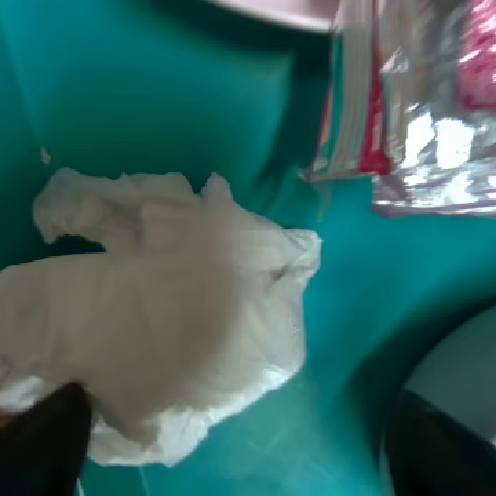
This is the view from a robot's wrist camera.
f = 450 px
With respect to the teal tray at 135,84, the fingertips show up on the right side of the frame.
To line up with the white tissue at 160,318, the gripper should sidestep left.
